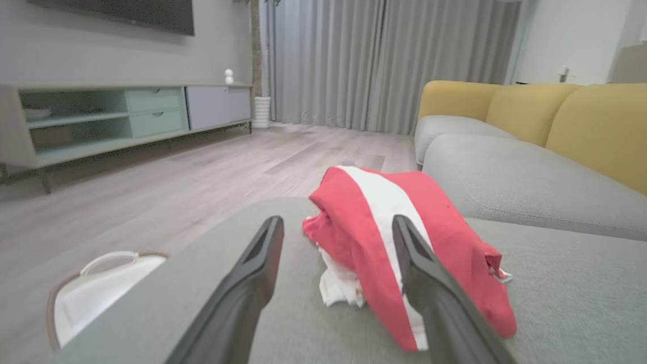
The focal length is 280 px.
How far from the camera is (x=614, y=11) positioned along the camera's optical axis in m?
1.444

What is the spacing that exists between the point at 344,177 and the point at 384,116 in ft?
11.472

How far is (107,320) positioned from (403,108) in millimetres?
3625

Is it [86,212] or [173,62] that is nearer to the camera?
[86,212]

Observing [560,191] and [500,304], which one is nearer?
[500,304]

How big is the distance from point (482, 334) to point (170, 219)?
4.326 ft

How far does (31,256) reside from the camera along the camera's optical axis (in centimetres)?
89.9

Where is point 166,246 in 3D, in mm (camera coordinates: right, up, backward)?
(-555, -230, -989)

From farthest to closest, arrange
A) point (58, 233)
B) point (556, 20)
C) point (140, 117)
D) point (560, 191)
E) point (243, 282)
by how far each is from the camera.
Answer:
1. point (556, 20)
2. point (140, 117)
3. point (58, 233)
4. point (560, 191)
5. point (243, 282)

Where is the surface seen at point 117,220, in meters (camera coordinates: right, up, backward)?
(-0.839, -0.160, -1.144)

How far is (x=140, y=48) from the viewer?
6.761ft

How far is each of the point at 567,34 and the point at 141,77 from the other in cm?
310.1

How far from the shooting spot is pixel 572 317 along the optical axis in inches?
9.16

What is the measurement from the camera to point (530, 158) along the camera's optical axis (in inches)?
37.27

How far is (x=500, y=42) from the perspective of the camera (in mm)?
3041

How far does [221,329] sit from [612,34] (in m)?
2.293

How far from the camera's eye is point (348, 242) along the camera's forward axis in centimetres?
24.5

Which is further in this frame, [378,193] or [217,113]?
[217,113]

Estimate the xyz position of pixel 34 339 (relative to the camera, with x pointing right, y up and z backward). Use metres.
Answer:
(-0.662, -0.358, -0.598)

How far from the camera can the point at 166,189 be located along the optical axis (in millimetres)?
1484

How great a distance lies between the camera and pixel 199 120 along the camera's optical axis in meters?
2.223

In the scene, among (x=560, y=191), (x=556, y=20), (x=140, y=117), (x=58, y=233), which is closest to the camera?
(x=560, y=191)

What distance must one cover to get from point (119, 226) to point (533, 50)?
10.911ft
